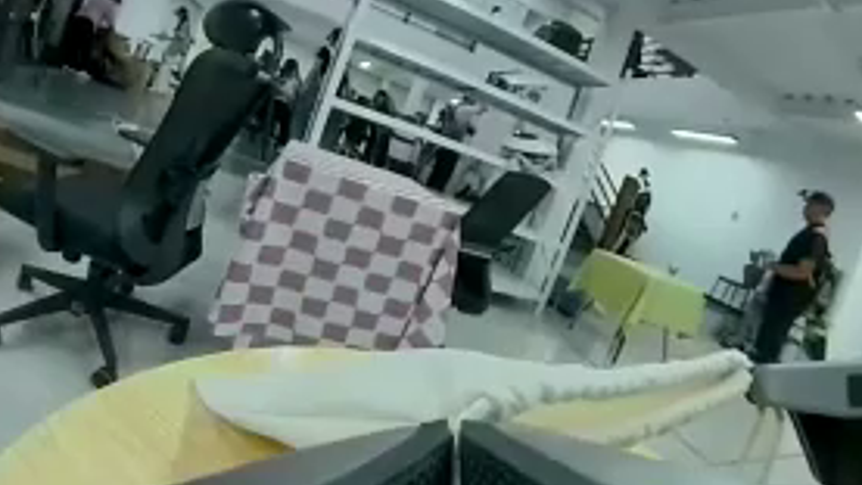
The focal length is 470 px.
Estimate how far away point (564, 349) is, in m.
2.979
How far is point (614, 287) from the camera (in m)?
3.134
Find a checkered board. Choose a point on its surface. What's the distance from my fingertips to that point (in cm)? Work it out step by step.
Where the fingertips would meet: at (480, 413), depth: about 11.0 cm
Checkered board: at (343, 253), depth: about 146.1 cm
Ahead = object depth - fingertip depth = 146.1 - 11.0 = 135.1 cm
Right of the fingertips: about -33.7 cm
Down from the fingertips: about 12.5 cm
Total distance = sqrt(ahead^2 + right^2 + down^2) = sqrt(135.1^2 + (-33.7)^2 + 12.5^2) = 139.8 cm
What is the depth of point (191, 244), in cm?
131.0
